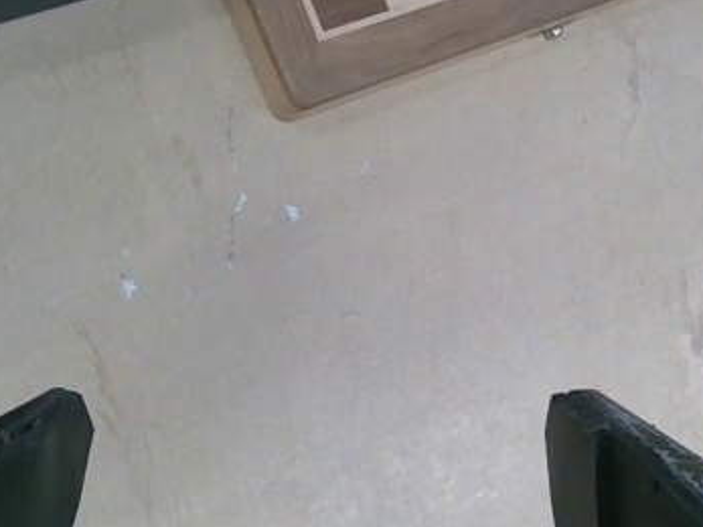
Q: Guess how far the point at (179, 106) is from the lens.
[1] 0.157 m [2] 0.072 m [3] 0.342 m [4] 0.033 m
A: [3] 0.342 m
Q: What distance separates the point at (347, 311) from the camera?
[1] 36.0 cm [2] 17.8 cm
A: [1] 36.0 cm
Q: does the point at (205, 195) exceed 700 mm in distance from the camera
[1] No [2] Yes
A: [1] No
